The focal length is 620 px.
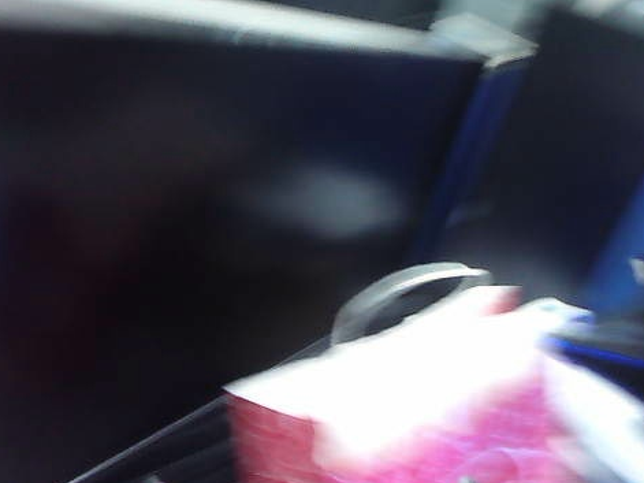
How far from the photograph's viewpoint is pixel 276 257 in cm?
52.4

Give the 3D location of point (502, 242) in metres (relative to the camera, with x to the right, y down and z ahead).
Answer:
(0.227, 0.002, 0.766)

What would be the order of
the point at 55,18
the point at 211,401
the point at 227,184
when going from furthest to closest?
the point at 211,401 → the point at 227,184 → the point at 55,18

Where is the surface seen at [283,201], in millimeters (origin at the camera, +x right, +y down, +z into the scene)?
(-30, -31, 487)

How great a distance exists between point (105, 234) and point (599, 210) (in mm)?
647

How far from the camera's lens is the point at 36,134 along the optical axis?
30.8 centimetres

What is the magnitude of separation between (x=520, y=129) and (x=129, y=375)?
1.568ft

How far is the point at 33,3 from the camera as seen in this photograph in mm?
294

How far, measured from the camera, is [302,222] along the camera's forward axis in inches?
20.64

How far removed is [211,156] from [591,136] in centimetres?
50.2

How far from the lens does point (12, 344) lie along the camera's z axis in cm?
36.7

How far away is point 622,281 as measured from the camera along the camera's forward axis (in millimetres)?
905

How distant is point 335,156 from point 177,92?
178 mm

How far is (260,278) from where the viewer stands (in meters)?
0.52

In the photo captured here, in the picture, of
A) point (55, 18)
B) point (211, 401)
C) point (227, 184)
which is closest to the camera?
point (55, 18)

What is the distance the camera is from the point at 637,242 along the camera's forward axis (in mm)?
878

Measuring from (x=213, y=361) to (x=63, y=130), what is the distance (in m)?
0.28

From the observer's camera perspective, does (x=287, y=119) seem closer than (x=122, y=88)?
No

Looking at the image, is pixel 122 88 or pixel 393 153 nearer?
pixel 122 88

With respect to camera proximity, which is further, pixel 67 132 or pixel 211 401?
pixel 211 401

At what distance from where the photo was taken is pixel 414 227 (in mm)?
711

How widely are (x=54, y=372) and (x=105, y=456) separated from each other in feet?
0.41

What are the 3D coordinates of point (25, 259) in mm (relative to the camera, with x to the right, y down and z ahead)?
(-155, 9, 341)
